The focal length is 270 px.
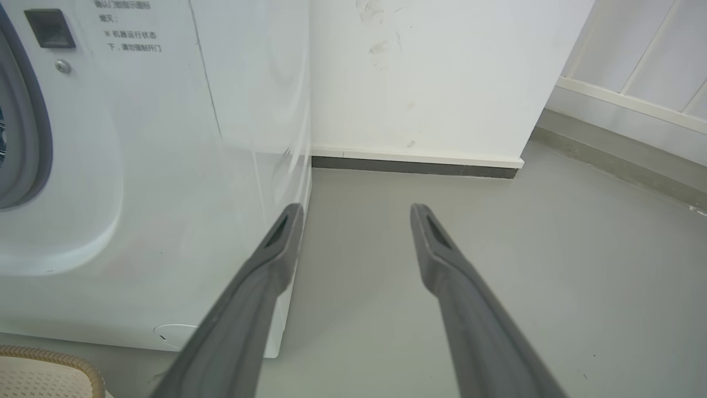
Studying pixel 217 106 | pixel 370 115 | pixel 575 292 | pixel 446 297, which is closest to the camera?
pixel 446 297

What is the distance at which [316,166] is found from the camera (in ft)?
2.977

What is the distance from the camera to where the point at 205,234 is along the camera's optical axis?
0.241m

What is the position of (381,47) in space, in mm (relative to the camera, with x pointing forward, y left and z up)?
(685, -75, 377)

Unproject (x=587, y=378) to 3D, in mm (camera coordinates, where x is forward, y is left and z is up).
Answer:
(457, -421, -324)

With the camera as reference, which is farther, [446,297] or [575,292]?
[575,292]

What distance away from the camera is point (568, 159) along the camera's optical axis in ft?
3.471

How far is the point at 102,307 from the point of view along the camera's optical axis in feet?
1.096

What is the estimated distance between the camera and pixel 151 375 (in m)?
0.421

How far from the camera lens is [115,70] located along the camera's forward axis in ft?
0.499

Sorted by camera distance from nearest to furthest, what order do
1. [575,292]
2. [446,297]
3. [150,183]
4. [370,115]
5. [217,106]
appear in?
[446,297], [217,106], [150,183], [575,292], [370,115]

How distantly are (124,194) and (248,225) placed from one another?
98 mm

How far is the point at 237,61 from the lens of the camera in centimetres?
20.3

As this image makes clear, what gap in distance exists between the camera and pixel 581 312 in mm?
557

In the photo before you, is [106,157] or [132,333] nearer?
[106,157]

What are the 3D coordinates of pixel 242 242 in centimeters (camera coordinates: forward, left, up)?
(25.0, 10.0, -4.2)

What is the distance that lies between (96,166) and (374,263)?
51.9cm

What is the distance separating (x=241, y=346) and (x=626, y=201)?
1250 mm

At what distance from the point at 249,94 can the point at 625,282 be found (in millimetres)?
890

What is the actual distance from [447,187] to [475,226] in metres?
0.172

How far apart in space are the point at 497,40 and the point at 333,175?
22.65 inches

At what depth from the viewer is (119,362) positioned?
1.404 ft

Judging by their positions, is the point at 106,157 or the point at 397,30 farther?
the point at 397,30
